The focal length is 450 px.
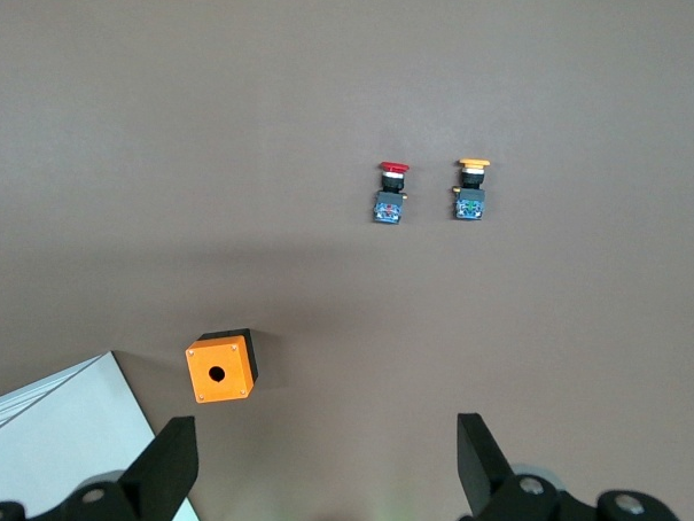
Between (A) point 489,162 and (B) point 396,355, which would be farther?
(B) point 396,355

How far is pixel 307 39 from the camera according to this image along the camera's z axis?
0.565 metres

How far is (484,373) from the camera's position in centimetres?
63.7

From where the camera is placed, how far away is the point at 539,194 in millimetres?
588

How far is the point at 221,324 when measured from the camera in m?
0.641

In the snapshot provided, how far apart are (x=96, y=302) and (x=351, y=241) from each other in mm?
378

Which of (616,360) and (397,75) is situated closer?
(397,75)

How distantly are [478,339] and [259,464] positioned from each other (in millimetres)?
382

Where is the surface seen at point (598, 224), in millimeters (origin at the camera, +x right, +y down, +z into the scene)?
(340, -49, 591)

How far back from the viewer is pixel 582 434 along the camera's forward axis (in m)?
0.649

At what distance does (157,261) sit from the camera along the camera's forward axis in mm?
628

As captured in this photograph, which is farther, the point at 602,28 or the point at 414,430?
the point at 414,430

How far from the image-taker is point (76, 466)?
51.2cm

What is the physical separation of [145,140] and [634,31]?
2.123ft

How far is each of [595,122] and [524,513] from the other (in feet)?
1.970

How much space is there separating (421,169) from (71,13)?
0.494 metres

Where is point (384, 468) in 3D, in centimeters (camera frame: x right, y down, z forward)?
(5.8, 31.8, 67.3)

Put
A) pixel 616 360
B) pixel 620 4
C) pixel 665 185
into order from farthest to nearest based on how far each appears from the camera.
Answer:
pixel 616 360 > pixel 665 185 > pixel 620 4

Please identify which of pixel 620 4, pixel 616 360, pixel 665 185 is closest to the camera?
pixel 620 4

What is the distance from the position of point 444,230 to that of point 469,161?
0.318 feet

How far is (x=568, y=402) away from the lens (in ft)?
2.099

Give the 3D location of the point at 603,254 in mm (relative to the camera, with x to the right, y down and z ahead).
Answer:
(352, -9, 598)

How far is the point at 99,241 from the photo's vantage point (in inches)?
24.67
